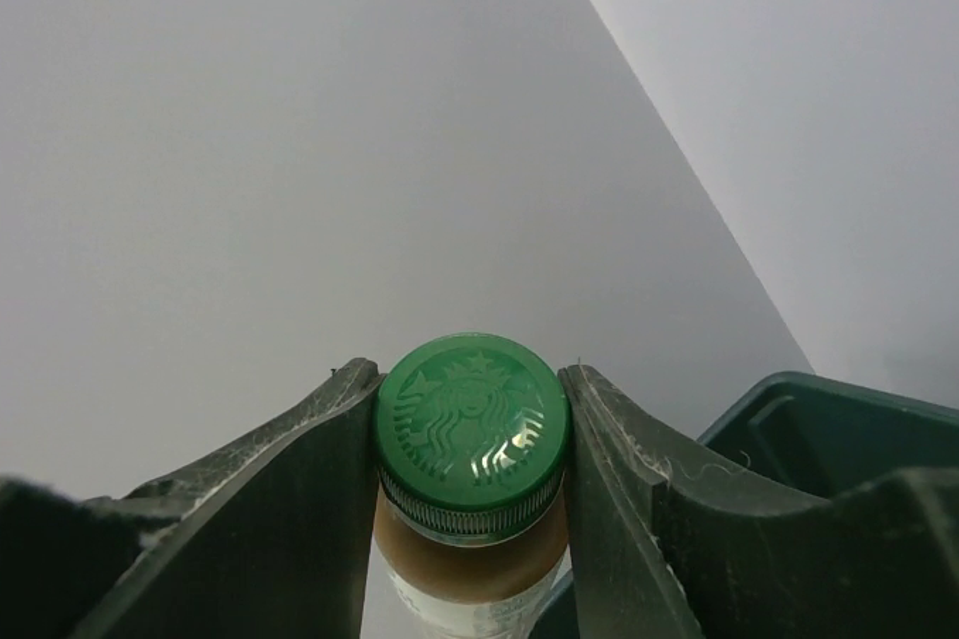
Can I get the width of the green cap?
36 millimetres.

